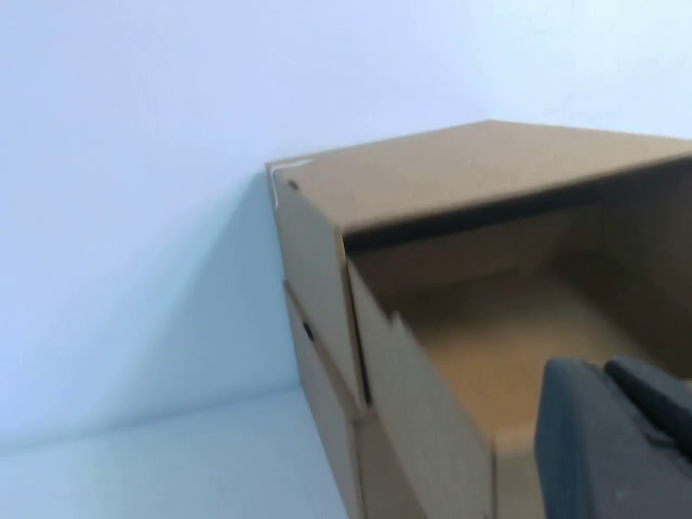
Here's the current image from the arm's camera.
**Quick one: depth of the spot at (262, 268)? [millimetres] Use a full sentence.**
Looking through the camera, the spot at (262, 268) is about 649 mm away.

**Find the distance between the spot at (128, 444) and the camera. [millimetres] Use a full sentence.**
The spot at (128, 444) is at a depth of 692 mm.

**From the camera, how far is the spot at (213, 158)? [millimetres] Use a full sentence.**
The camera sees the spot at (213, 158) at a depth of 592 mm.

**How far off is the spot at (608, 353) from whoever took this picture? [millimetres] Use a full sentence.**
The distance between the lens and the spot at (608, 353) is 432 mm.

**How far off is the spot at (307, 451) from whoever took this picture? [millimetres] Use a full sentence.**
From where the picture was taken, the spot at (307, 451) is about 641 mm away.

**I want to know how far the spot at (81, 301) is from the camera. [millimetres] Use a full sentence.**
The picture puts the spot at (81, 301) at a depth of 621 mm.

